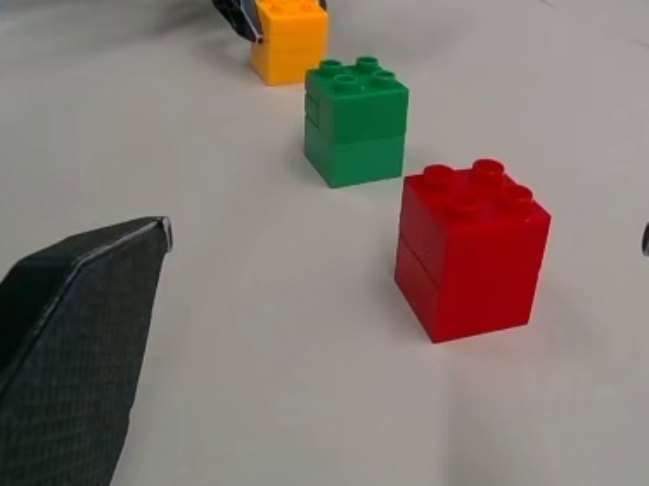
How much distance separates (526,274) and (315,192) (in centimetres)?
9.8

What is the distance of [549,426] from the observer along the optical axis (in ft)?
0.543

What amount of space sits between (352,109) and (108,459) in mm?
189

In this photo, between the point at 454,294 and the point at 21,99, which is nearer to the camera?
the point at 454,294

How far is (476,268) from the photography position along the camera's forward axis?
0.181 meters

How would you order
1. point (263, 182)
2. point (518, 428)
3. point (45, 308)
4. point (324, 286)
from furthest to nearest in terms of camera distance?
point (263, 182) > point (324, 286) > point (518, 428) > point (45, 308)

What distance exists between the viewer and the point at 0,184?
0.259 metres

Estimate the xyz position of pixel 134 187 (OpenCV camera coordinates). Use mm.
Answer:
(-71, -21, 260)

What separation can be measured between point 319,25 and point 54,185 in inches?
6.05

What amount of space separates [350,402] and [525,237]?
63 millimetres

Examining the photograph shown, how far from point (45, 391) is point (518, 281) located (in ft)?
0.474

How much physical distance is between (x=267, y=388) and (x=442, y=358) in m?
0.048

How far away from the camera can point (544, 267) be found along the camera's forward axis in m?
0.222

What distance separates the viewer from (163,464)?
157 mm

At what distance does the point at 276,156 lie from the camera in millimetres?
284

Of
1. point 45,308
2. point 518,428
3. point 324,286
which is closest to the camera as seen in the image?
point 45,308

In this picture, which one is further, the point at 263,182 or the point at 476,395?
the point at 263,182

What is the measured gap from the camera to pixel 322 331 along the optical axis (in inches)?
7.66

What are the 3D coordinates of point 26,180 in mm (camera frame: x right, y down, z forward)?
(-111, -24, 261)

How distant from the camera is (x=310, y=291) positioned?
0.688ft

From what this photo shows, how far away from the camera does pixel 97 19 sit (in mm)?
430

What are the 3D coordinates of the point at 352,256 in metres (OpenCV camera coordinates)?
(0.009, 0.004, 0.225)

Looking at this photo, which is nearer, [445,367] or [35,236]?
[445,367]
